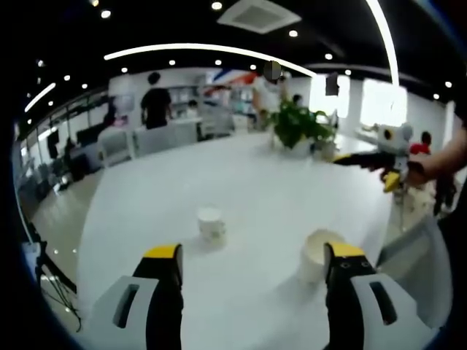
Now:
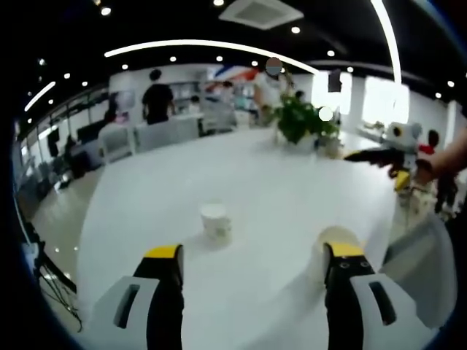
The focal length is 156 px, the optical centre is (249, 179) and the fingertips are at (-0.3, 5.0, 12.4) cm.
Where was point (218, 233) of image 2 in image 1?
[213, 236]
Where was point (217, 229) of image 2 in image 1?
[212, 232]
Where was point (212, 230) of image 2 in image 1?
[208, 233]
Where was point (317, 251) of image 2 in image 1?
[305, 254]
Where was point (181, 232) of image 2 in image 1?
[179, 233]
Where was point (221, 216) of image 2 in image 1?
[216, 219]
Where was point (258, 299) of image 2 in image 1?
[253, 299]
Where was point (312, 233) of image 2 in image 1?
[302, 236]
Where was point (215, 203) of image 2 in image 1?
[212, 207]
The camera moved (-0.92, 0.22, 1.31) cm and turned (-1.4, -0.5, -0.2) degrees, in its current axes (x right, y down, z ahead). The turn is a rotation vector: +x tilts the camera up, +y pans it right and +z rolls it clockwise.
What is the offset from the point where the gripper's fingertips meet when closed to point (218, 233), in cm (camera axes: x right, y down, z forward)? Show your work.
Match in image 1: (213, 236)
Lens distortion: small
Corrected for the turn = (213, 236) rotated by (1.4, 0.5, 0.2) degrees = (215, 231)
Parallax in x = 215 - 218 = -3 px, too small to triangulate
Depth ≈ 27.7 cm
Right of the camera ≈ -5.9 cm
Down from the camera ≈ 10.3 cm
Offset = (right, down, depth) - fingertips = (-5.9, 10.3, 27.7) - (-0.3, 5.0, 12.4) = (-5.6, 5.3, 15.3) cm
If I closed now, would that point be between the fingertips? no
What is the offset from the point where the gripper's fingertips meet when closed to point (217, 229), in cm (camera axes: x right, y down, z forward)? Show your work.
Match in image 1: (212, 232)
Lens distortion: small
Corrected for the turn = (212, 232) rotated by (1.4, 0.5, 0.2) degrees = (214, 228)
Parallax in x = 214 - 217 = -3 px, too small to triangulate
Depth ≈ 27.3 cm
Right of the camera ≈ -5.9 cm
Down from the camera ≈ 9.3 cm
Offset = (right, down, depth) - fingertips = (-5.9, 9.3, 27.3) - (-0.3, 5.0, 12.4) = (-5.6, 4.3, 14.9) cm
If I closed now, would that point be between the fingertips? no
